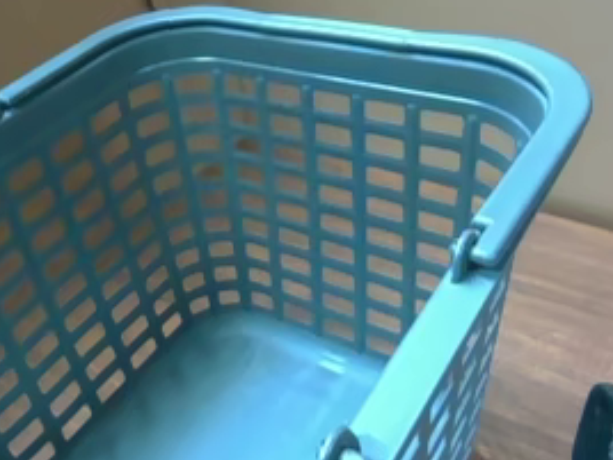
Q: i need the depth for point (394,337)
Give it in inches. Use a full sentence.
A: In camera coordinates, point (394,337) has a depth of 21.3 inches.
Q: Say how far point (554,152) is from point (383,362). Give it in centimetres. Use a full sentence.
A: Measured point to point, point (554,152) and point (383,362) are 27.8 centimetres apart.
